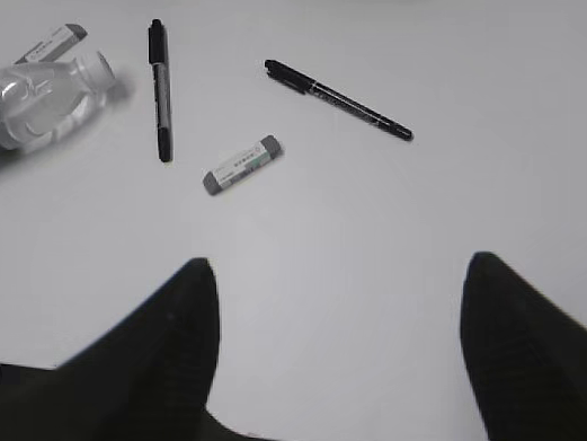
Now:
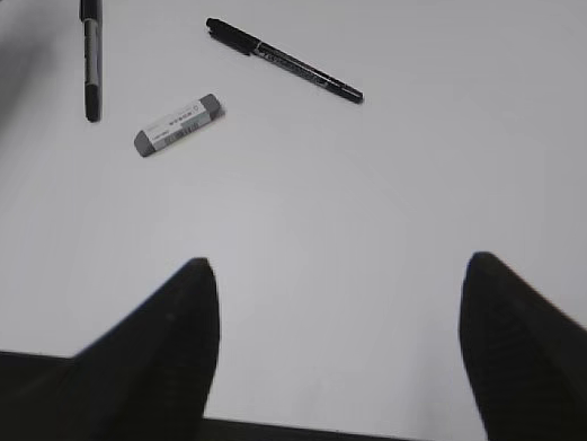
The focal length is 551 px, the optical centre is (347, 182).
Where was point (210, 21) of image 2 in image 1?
[268, 63]
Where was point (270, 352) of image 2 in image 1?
[332, 382]
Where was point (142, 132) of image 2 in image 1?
[210, 173]
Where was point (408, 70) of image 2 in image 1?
[455, 106]
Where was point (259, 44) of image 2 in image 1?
[314, 84]
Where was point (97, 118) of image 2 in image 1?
[169, 159]
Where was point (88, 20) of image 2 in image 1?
[157, 64]
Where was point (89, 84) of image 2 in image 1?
[161, 127]
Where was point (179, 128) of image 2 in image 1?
[243, 169]
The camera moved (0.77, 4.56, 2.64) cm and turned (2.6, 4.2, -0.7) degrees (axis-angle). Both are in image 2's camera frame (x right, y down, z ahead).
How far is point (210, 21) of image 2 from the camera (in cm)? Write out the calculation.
Same point in image 1: (268, 63)
Lens distortion: small
Without the rotation = (268, 63) rotated by (-2.6, -4.2, 0.7) degrees = (228, 86)
Parallax in y = 86 - 21 = 65 px
Pixels from centre = 86 - 182 = -96 px
Depth = (focal length · move down - pixels from centre · move ahead) / parallax = (551 · 4.56 - (-96) · 2.64) / 65 = (2512.56 - (-253.44)) / 65 = 2766 / 65 = 42.6 cm
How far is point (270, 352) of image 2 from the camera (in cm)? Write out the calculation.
Same point in image 1: (332, 382)
Lens distortion: small
Without the rotation = (332, 382) rotated by (-2.6, -4.2, 0.7) degrees = (288, 411)
Parallax in y = 411 - 352 = 59 px
Pixels from centre = 411 - 182 = 229 px
Depth = (focal length · move down - pixels from centre · move ahead) / parallax = (551 · 4.56 - 229 · 2.64) / 59 = (2512.56 - 604.56) / 59 = 1908 / 59 = 32.3 cm
